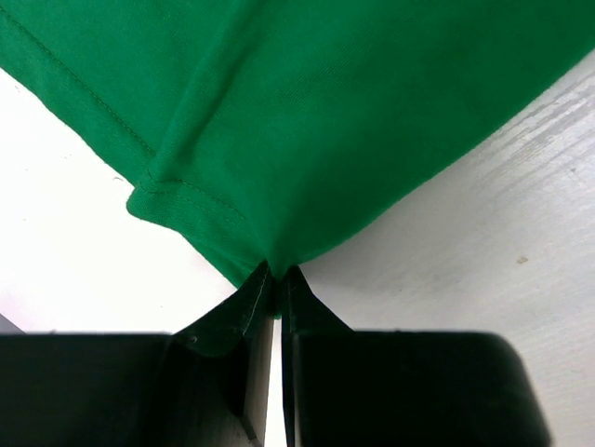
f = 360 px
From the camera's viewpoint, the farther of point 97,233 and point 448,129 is point 97,233.
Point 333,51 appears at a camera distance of 10.0 cm.
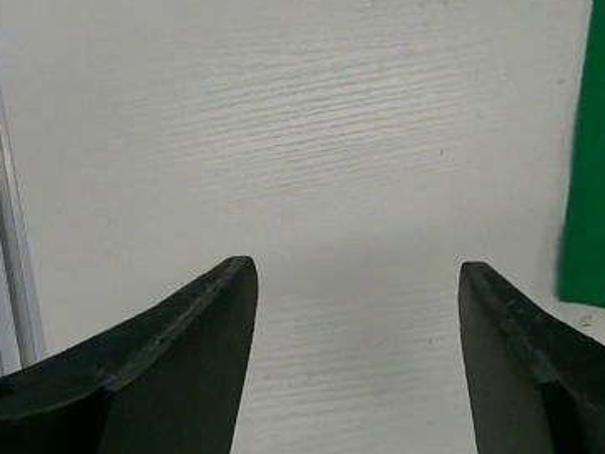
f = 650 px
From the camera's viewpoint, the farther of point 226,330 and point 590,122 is point 590,122.
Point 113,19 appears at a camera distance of 34.8 cm.
